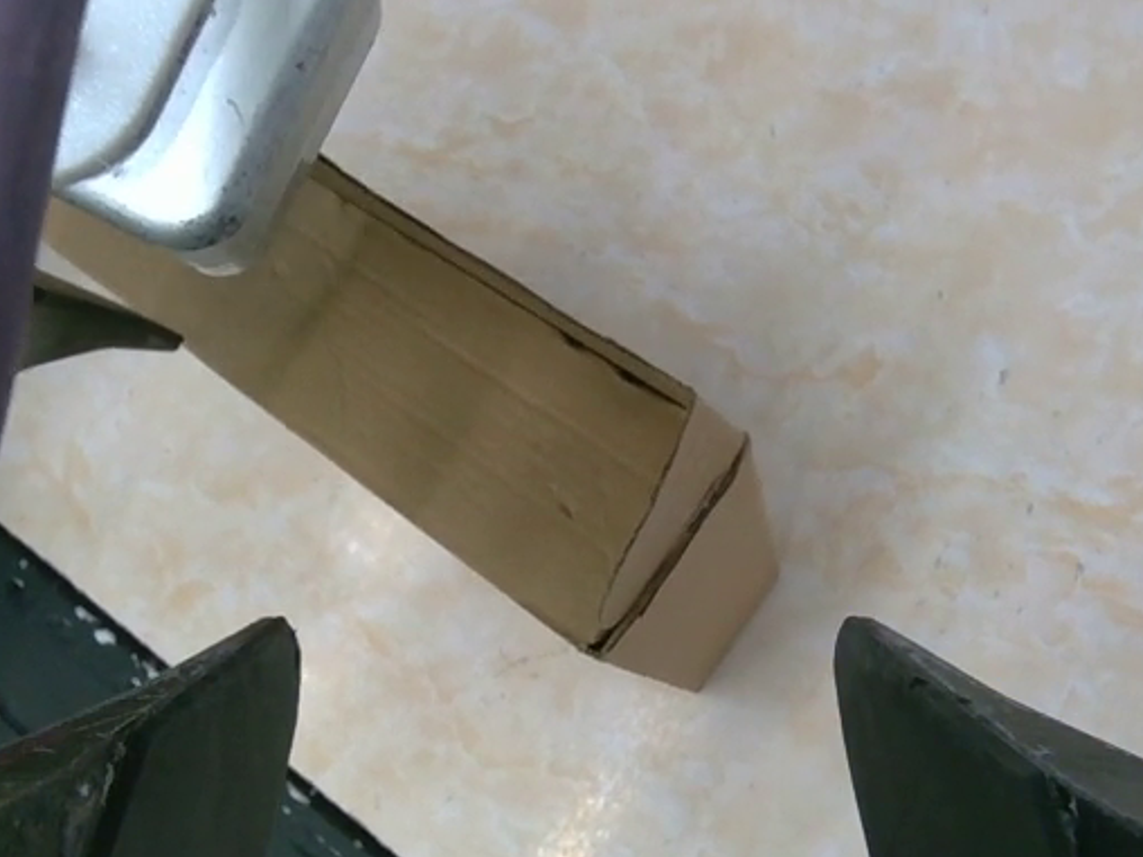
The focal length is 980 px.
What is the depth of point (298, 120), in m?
0.103
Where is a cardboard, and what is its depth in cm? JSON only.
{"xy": [516, 430], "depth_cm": 23.7}
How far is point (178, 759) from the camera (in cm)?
10.2
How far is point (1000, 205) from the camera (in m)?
0.420
